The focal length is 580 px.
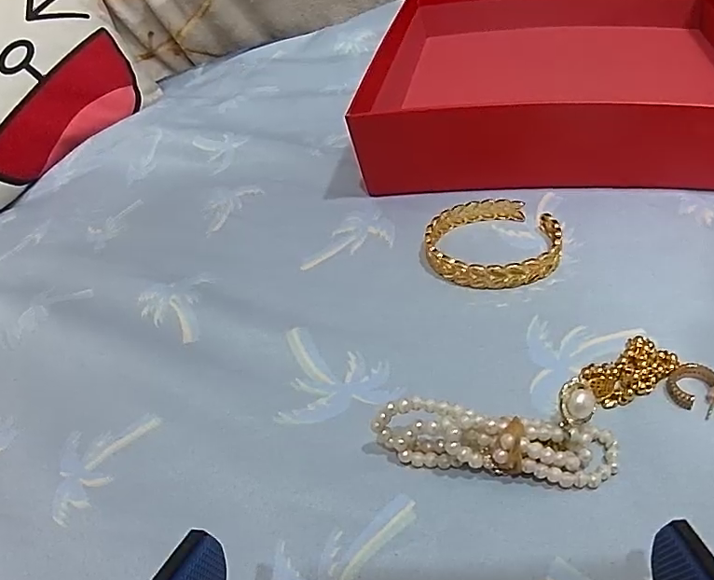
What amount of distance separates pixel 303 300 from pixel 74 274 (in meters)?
0.162

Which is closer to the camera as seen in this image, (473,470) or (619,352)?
(473,470)

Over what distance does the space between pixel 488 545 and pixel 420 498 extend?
24 mm

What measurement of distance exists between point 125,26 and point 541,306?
615 mm

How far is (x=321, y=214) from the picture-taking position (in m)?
0.294

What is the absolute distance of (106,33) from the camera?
0.505 m

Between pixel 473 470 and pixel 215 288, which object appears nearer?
pixel 473 470

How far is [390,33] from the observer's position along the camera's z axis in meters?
0.354

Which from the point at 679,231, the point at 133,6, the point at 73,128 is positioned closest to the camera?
the point at 679,231

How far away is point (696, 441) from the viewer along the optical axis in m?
0.142

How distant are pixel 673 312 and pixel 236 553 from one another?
16.9 centimetres

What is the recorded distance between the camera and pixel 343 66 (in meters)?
0.465

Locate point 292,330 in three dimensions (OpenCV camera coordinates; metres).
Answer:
(-0.025, 0.015, 0.221)

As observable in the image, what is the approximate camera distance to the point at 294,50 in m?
0.525

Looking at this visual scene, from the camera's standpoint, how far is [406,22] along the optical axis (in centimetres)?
39.8

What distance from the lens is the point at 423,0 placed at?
1.424ft

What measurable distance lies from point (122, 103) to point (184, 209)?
0.253 meters

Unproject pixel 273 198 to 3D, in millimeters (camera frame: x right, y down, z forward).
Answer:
(-48, -53, 322)

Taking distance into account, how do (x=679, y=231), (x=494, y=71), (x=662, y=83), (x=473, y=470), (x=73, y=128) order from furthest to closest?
(x=73, y=128) → (x=494, y=71) → (x=662, y=83) → (x=679, y=231) → (x=473, y=470)

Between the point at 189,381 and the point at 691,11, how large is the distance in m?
0.456

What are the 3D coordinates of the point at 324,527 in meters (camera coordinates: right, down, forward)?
(-0.010, 0.065, 0.149)

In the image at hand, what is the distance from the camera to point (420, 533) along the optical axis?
0.461 ft
